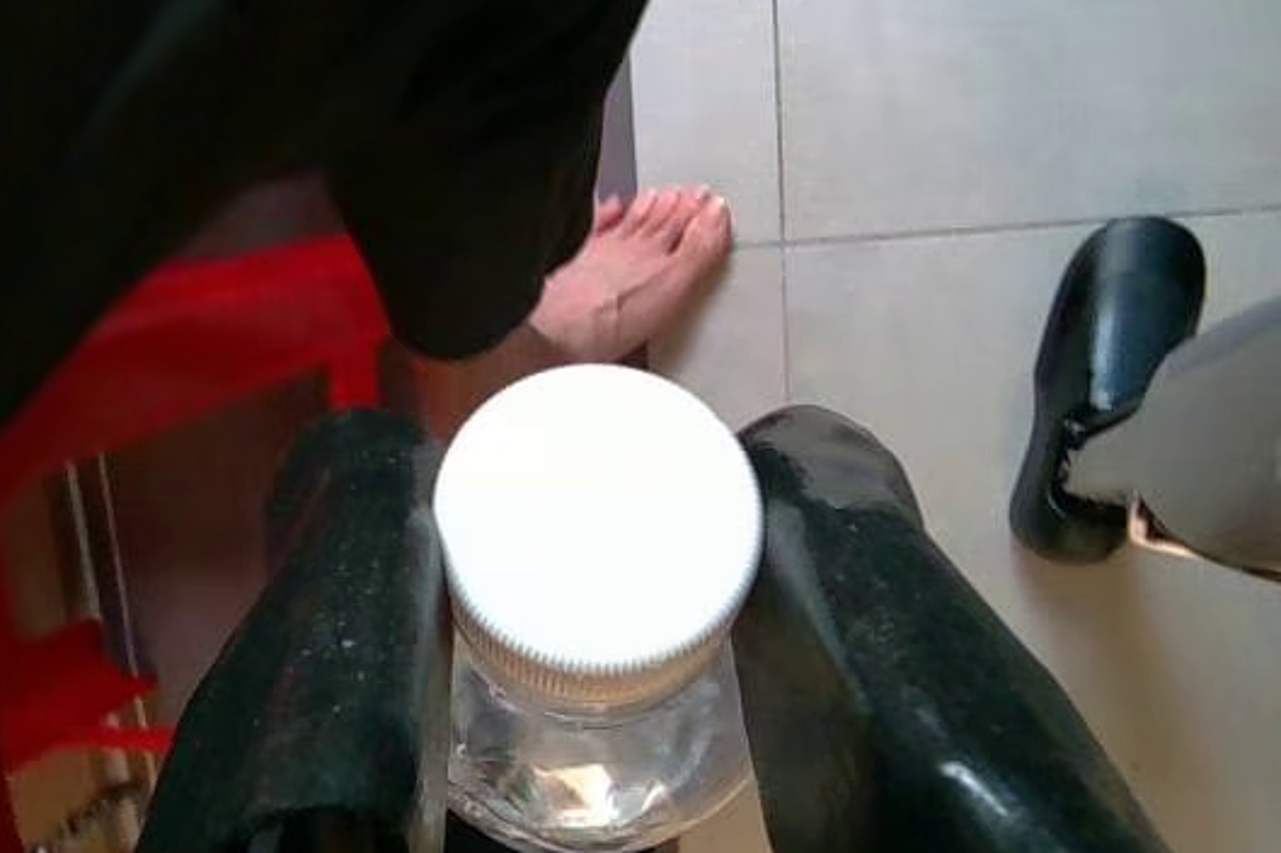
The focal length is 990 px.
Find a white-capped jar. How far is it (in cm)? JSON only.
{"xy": [599, 519], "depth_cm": 8.0}
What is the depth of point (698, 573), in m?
0.077
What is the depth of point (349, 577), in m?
0.068
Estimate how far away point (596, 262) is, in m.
0.599
